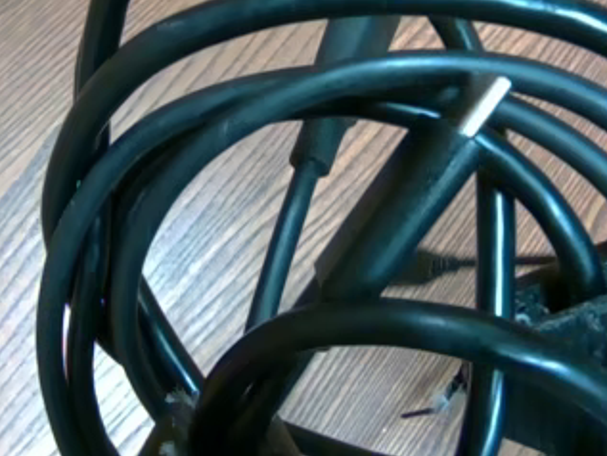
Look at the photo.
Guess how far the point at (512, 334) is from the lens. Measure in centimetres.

roughly 7.7 centimetres

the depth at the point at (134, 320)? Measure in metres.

roughly 0.108 metres

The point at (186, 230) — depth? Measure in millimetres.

roughly 363 millimetres

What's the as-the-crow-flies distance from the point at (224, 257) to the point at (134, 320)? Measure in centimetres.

roughly 25.5 centimetres

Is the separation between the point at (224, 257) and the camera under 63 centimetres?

yes

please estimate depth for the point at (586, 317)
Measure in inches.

roughly 3.2 inches

